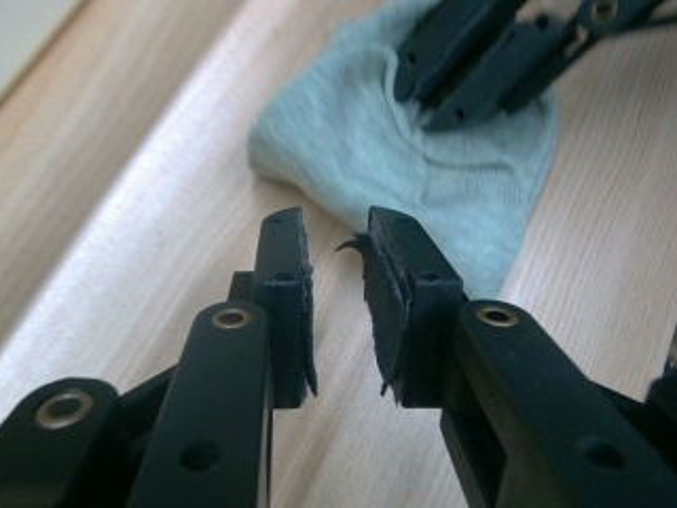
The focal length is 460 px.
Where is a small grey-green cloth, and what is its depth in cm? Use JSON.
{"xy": [337, 140], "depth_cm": 10.8}
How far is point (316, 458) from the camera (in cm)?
12.4
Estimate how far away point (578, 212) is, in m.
0.152
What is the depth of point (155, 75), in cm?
14.8
